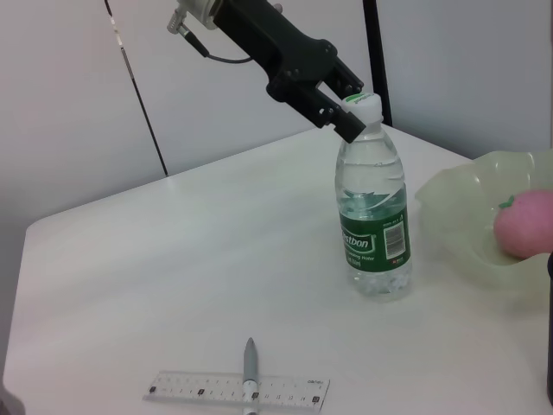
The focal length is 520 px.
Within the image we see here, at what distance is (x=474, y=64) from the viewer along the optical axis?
679mm

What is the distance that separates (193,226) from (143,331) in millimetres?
204

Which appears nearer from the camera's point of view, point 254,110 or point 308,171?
point 308,171

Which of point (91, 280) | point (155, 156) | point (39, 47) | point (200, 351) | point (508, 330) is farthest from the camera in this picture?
point (155, 156)

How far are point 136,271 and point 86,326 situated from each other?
96 millimetres

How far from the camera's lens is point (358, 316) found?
46.7 cm

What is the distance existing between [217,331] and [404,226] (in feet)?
0.65

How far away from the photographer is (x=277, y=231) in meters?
0.64

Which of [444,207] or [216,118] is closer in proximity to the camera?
[444,207]

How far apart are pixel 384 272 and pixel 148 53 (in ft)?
1.76

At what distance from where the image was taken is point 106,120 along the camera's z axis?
32.03 inches

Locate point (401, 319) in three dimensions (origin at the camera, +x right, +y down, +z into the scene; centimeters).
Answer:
(10.3, 9.6, 45.4)

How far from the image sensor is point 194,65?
82.8 cm

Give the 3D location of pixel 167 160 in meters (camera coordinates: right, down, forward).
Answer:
(-0.193, -0.081, 0.876)

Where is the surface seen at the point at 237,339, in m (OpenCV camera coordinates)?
(-0.041, 0.118, 0.475)

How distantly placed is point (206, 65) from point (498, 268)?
57.0cm

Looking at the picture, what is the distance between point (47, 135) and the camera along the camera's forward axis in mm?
789

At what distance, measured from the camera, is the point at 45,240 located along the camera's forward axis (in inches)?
29.49

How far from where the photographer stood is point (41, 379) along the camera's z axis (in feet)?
1.58

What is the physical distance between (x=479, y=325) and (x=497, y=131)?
34.1 centimetres

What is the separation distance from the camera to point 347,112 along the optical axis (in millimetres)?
405

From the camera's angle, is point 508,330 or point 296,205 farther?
point 296,205

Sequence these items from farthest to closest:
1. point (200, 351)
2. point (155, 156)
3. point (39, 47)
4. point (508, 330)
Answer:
1. point (155, 156)
2. point (39, 47)
3. point (200, 351)
4. point (508, 330)
